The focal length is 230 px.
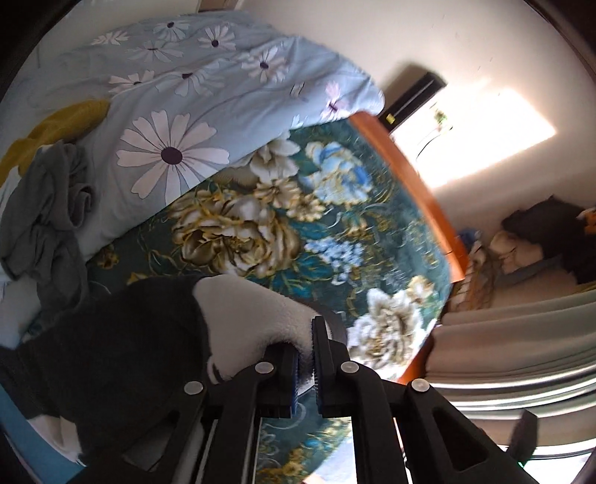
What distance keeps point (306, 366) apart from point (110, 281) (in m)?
0.403

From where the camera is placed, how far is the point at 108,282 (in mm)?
302

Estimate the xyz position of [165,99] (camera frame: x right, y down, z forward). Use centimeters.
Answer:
(-28.8, -33.9, 34.2)

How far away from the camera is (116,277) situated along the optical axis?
0.311 m

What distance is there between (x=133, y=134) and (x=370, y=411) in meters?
0.512

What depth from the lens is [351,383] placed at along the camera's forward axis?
0.227 feet

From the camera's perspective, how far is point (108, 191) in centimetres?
28.9

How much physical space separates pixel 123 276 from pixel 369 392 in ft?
1.385

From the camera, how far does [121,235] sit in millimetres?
331

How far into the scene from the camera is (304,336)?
0.317 feet

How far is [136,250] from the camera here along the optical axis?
1.101 ft

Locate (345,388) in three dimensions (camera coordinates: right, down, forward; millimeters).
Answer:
(16, 46, 70)

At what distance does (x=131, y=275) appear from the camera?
323mm
